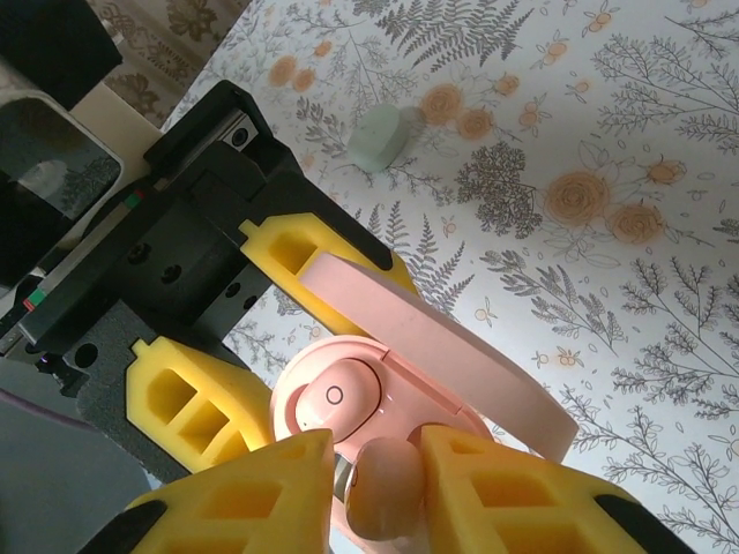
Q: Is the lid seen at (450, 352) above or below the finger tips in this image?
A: Above.
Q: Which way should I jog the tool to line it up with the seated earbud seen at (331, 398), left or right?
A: Left.
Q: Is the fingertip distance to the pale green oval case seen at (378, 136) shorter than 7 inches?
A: No.
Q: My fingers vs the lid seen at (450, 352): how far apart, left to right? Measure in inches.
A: 0.5 inches to the right.
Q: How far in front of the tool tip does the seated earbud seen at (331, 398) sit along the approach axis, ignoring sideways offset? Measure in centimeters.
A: 1.0 centimeters.
